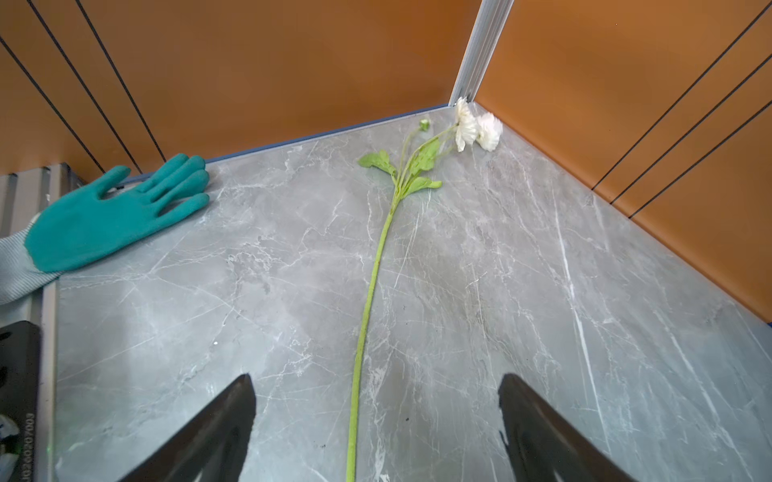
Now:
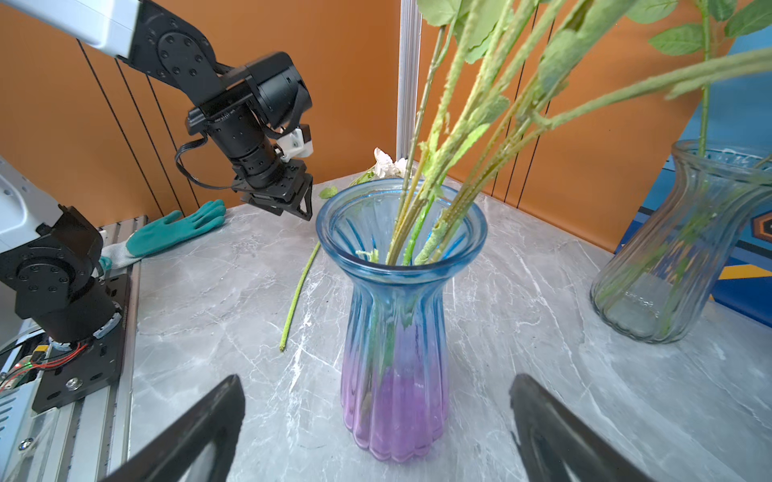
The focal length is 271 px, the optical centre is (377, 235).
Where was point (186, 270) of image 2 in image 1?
[147, 315]
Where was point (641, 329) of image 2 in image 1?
out of view
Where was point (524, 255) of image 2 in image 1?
[674, 328]
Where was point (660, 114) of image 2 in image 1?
out of view
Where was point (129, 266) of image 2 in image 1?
[35, 295]
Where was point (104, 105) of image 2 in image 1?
out of view
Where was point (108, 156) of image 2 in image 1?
out of view
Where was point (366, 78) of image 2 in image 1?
out of view
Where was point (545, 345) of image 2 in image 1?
out of view
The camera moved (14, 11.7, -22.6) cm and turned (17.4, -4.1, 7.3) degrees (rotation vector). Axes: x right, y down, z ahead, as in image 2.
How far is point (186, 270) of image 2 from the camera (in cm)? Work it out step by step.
Match in image 1: (147, 315)
Lens distortion: small
Without the rotation = (147, 315) rotated by (-17.4, 4.1, -7.3) degrees = (163, 441)
Shift in y = 441 - 270 = 171 px
Pixels from centre = 441 - 235 = 206 px
Depth = (focal length × move down - pixels from centre × move ahead) / shift = (271 × 11.7 - 206 × (-22.6)) / 171 = (3170.7 - (-4655.6)) / 171 = 7826.3 / 171 = 45.8 cm
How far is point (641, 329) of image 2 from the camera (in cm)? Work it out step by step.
Match in image 1: out of view, so can't triangulate
Estimated depth ≈ 34.2 cm
